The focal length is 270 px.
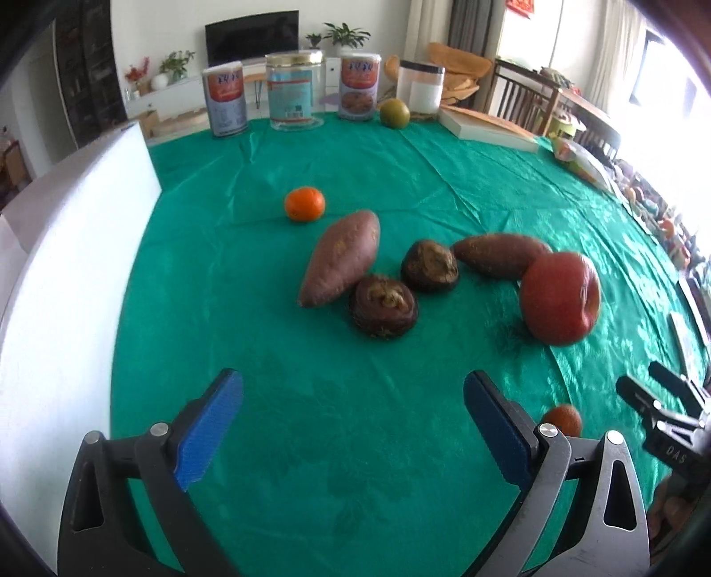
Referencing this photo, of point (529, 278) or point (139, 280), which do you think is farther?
point (139, 280)

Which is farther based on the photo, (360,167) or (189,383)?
(360,167)

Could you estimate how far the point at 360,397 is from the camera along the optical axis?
148 mm

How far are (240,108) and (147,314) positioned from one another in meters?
0.339

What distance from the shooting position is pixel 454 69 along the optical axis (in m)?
1.538

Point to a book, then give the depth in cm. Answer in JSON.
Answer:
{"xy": [487, 129], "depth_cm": 38.1}

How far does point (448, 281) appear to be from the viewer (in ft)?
0.580

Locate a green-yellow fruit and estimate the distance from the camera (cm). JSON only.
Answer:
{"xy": [394, 113], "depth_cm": 35.9}

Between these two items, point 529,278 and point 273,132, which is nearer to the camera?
point 529,278

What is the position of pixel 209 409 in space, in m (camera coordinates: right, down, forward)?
(-0.048, 0.040, 0.078)

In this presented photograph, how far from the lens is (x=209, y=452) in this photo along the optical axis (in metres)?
0.073

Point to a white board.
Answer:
[67,249]

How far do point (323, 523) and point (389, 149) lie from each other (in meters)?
0.389

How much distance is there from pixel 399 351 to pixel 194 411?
0.402 feet

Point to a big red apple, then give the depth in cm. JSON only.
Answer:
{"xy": [559, 296], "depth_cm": 13.5}

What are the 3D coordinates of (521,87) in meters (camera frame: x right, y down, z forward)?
(1.304, -1.579, 1.343)

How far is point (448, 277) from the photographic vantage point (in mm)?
177

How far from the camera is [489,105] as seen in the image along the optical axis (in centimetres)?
174.3

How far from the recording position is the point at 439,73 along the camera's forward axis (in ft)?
1.127

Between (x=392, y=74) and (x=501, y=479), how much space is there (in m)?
2.099

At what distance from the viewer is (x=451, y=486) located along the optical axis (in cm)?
11.7
